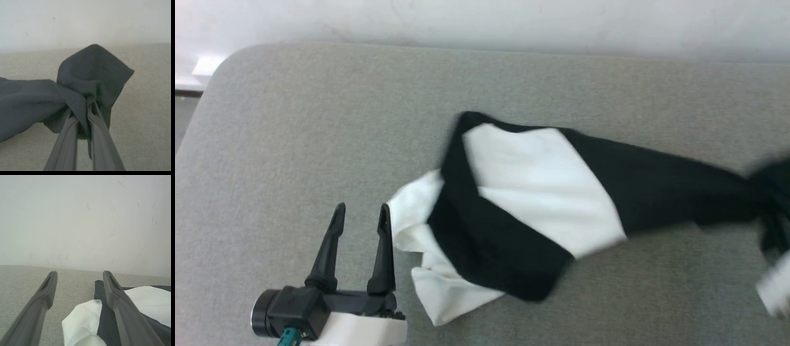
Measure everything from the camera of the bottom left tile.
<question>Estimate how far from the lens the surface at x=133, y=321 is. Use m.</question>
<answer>0.061m</answer>
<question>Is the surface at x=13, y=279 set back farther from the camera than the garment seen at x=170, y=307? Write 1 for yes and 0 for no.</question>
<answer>1</answer>
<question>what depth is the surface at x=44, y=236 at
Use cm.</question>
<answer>53.2cm</answer>
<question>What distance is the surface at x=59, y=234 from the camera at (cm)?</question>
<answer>52.6cm</answer>
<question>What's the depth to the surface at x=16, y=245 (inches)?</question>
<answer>21.7in</answer>
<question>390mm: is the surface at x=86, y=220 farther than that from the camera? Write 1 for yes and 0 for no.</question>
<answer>1</answer>
